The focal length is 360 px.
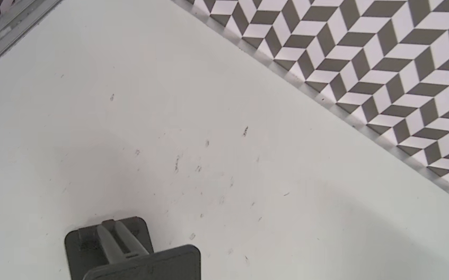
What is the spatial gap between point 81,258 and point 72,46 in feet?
0.735

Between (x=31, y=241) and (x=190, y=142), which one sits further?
(x=190, y=142)

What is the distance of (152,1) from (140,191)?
242 mm

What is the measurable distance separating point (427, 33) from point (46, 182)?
408mm

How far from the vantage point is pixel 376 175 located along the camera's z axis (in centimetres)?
46.4

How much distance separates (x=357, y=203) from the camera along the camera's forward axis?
43.2 centimetres

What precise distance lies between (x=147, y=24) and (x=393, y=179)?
13.71 inches

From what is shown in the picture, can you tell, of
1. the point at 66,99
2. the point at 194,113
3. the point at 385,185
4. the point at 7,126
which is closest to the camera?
the point at 7,126

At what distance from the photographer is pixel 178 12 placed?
46.4 cm

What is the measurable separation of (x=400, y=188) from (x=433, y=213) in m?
0.052

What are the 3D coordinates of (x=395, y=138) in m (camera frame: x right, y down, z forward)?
(0.224, 0.001, 0.519)

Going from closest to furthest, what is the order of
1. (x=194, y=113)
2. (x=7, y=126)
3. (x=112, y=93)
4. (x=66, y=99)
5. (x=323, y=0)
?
(x=7, y=126)
(x=66, y=99)
(x=112, y=93)
(x=194, y=113)
(x=323, y=0)

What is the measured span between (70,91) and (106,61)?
2.28 inches

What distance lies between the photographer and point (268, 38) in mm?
487

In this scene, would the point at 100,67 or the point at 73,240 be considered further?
the point at 100,67

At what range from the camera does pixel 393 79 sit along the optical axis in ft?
1.527

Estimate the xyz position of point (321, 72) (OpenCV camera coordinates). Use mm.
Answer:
(121, -77, 494)

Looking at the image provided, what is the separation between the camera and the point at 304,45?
1.564 ft

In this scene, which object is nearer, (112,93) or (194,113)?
(112,93)

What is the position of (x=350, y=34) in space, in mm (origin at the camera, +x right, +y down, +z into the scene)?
(140, -109, 447)

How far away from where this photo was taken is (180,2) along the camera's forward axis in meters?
0.492

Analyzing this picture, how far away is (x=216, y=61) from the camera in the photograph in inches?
17.56

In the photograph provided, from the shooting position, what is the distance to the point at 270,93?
45.2cm
